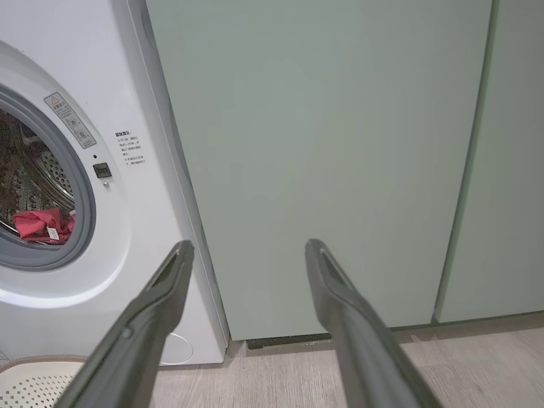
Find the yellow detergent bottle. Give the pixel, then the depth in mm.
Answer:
no yellow detergent bottle in view
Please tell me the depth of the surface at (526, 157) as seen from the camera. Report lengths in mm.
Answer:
about 446 mm
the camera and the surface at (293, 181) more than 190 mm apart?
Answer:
yes
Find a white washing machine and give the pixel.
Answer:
(134, 226)
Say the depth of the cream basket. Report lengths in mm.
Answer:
about 491 mm
